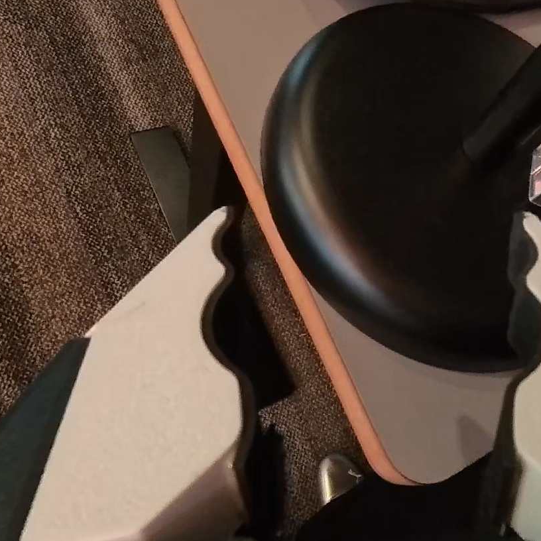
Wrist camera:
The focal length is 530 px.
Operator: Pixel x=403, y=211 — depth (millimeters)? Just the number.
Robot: 273
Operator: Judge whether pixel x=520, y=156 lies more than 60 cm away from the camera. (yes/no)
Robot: No
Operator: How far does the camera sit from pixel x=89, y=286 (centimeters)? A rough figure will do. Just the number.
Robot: 98
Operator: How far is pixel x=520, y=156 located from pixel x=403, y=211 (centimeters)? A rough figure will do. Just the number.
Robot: 9
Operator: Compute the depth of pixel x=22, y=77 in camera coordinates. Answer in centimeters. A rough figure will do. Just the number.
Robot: 110
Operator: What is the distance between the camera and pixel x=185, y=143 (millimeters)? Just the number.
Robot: 1102
